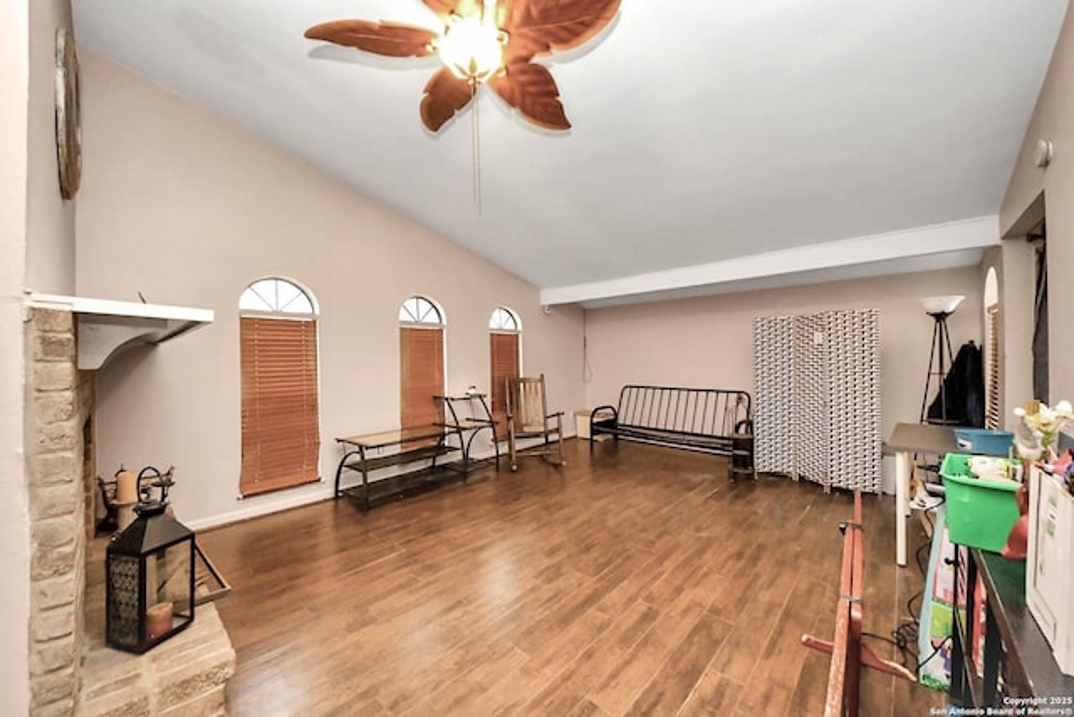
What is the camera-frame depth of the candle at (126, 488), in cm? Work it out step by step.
Edges: (126, 469), (126, 503)
Physical size across the line of sight ≈ 19.0 cm
Size in pixels = 503 - 469 = 34 px
Focal length ≈ 420 px
Depth = focal length · physical size / size in pixels = 420 · 19.0 / 34 = 234.7 cm
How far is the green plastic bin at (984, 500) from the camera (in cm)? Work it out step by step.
Edges: (972, 456), (972, 548)
Physical size across the line of sight ≈ 25.5 cm
Size in pixels = 548 - 456 = 92 px
Depth = focal length · physical size / size in pixels = 420 · 25.5 / 92 = 116.4 cm
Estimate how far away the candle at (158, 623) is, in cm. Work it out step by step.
Edges: (159, 602), (159, 638)
Physical size across the line of sight ≈ 13.1 cm
Size in pixels = 638 - 602 = 36 px
Depth = focal length · physical size / size in pixels = 420 · 13.1 / 36 = 152.8 cm
